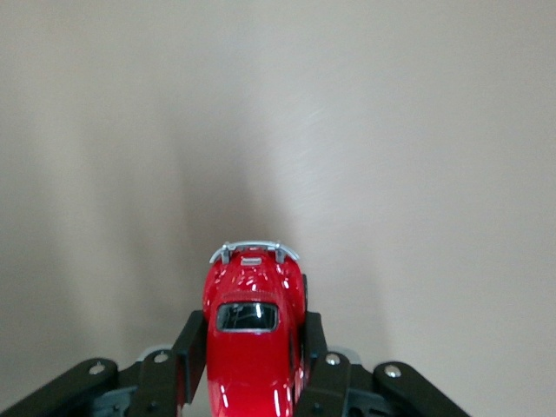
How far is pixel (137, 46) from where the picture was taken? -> 23.5 centimetres
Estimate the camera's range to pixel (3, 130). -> 23.6 centimetres
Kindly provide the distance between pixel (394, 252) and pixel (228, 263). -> 16.0 centimetres
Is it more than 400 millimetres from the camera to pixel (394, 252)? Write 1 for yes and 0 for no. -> 0
